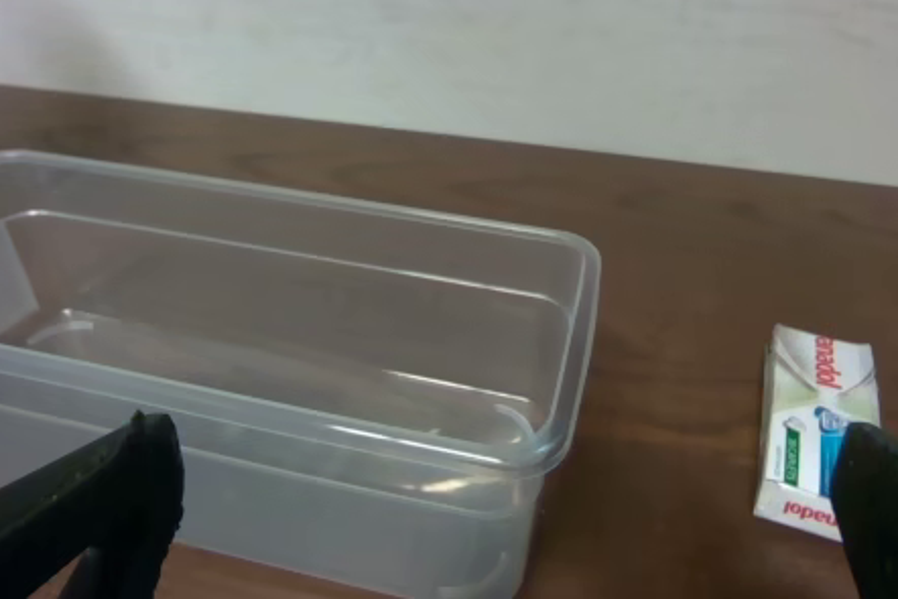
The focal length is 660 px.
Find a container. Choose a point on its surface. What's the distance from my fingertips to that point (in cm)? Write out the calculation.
Where the fingertips would meet: at (504, 472), depth ≈ 9.5 cm
Container: at (352, 336), depth ≈ 34.8 cm
Forward = object depth − fingertip depth = 34.8 − 9.5 = 25.3 cm
Right of the fingertips ≈ -8.1 cm
Down from the fingertips ≈ 2.1 cm
Straight-line distance = √(forward² + right² + down²) = √(25.3² + (-8.1)² + 2.1²) = 26.6 cm
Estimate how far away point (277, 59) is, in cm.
63.5
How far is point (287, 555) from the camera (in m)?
0.248
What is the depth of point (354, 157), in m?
0.586
